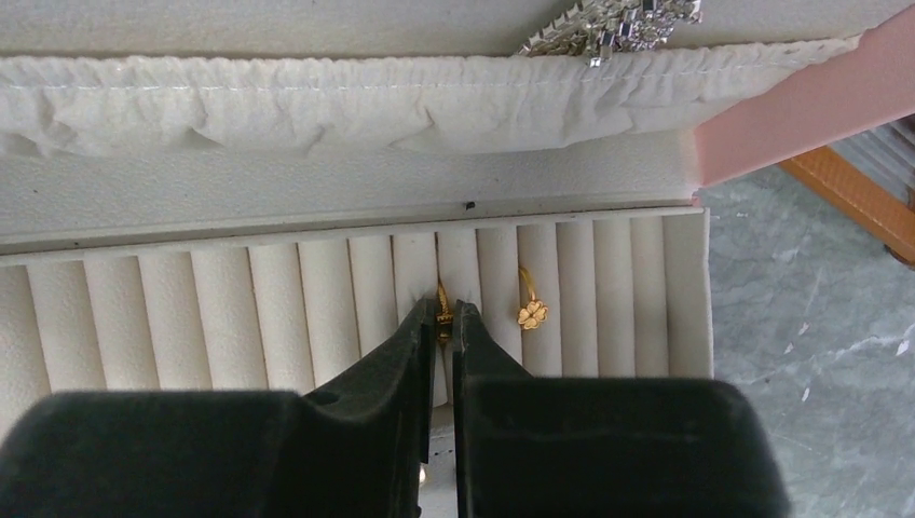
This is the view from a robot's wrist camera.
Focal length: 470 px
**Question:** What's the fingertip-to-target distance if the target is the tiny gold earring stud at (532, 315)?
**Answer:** About 1.1 inches

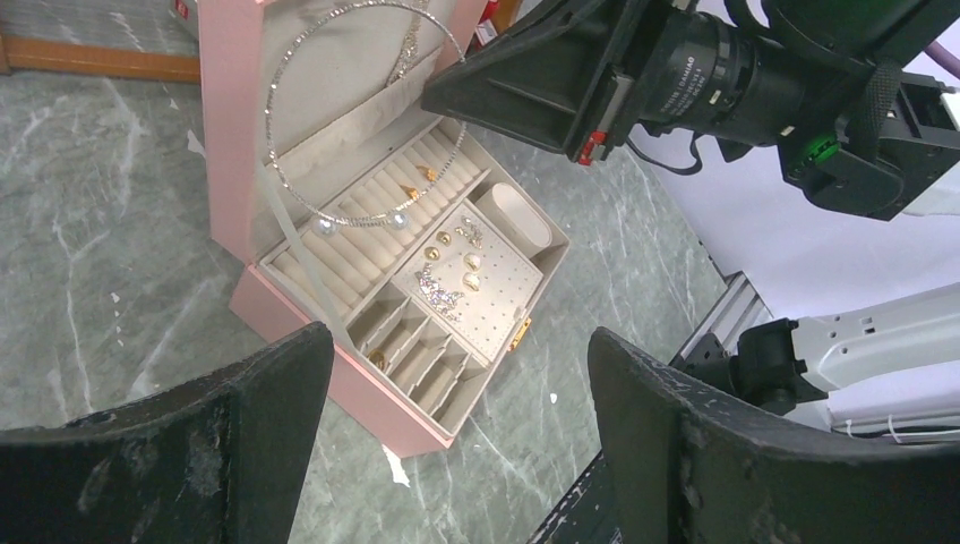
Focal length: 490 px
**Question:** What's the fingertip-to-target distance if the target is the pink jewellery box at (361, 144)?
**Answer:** About 9.5 inches

